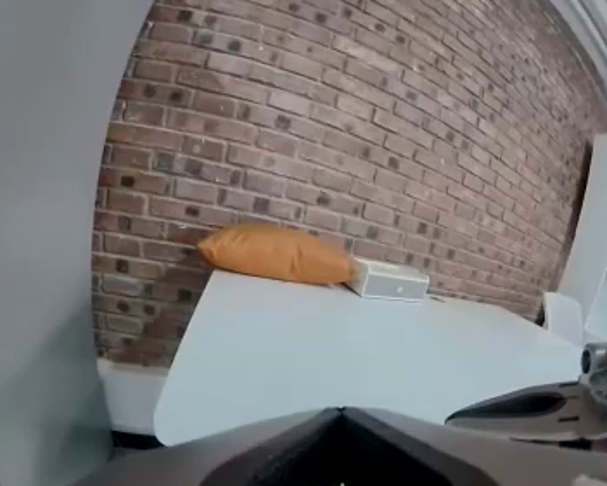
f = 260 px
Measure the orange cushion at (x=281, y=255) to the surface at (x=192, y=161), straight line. 35.4 cm.
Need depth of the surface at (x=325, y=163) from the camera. 76.6 cm.
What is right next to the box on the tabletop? An orange cushion
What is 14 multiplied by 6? It is 84
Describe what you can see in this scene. A plain white table stands against a wall of reddish-brown bricks. Towards the back of it are an orange cushion and a small pale box, and most of the surface is clear. Dark and grey parts, probably of the gripper, show along the bottom of the view.
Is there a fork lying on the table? No, there is no fork to be seen on the table.
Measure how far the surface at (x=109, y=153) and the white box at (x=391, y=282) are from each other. 83.9 cm.
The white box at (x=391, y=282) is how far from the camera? 68.6 cm.
